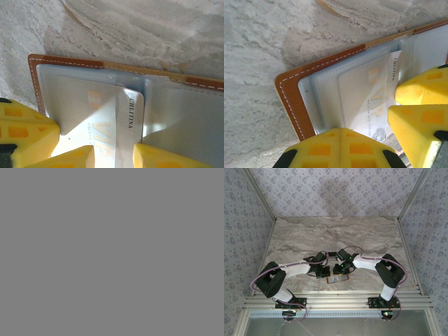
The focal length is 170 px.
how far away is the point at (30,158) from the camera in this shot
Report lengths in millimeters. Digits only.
87
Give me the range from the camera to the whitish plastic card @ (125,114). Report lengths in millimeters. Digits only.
86
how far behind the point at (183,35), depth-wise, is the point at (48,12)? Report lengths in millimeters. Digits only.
33
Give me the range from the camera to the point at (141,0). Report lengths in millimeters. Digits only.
72
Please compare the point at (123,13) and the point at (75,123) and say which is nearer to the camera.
point at (123,13)
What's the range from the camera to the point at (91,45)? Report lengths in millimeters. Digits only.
93
